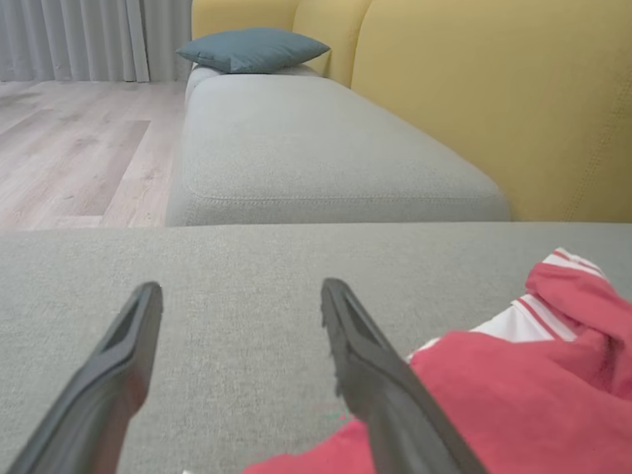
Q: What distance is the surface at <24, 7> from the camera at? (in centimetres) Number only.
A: 292.3
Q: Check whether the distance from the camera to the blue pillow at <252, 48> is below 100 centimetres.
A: no
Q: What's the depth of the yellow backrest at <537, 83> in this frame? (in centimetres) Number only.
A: 74.8
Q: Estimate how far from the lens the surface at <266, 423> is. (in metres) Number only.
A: 0.224
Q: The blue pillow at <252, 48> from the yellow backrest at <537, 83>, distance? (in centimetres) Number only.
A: 117.4
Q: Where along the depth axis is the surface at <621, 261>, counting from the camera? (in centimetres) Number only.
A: 44.6
